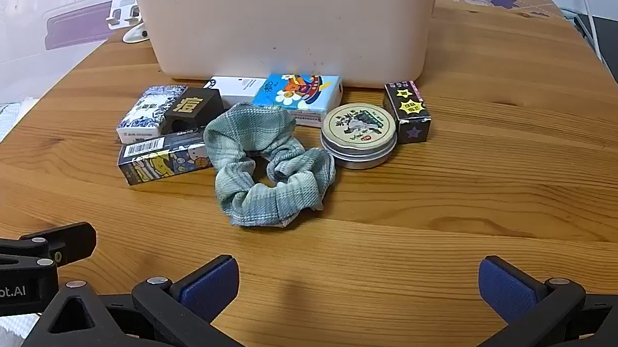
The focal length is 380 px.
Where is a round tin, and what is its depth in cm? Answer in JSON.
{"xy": [359, 135], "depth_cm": 25.4}
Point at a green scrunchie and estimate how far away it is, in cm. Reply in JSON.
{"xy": [271, 162], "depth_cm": 23.8}
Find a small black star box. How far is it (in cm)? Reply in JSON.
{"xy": [408, 112], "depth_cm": 27.0}
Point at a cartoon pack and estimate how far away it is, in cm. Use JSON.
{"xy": [301, 97], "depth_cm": 28.7}
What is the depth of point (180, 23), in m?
0.292
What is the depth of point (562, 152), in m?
0.272
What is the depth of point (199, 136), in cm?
25.5
